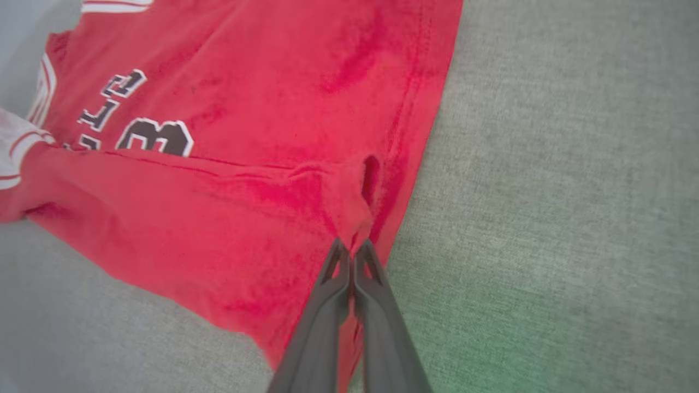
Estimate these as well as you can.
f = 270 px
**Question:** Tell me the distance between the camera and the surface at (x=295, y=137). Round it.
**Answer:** 15cm

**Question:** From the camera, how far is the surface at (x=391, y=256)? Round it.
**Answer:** 13cm

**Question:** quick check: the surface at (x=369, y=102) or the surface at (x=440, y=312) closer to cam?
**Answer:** the surface at (x=440, y=312)

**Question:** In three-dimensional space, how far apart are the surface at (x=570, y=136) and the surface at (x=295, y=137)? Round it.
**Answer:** 13cm

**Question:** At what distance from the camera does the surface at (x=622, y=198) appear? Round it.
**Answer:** 11cm

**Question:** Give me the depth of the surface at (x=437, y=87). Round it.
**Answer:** 14cm

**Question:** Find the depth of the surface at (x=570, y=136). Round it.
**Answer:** 12cm

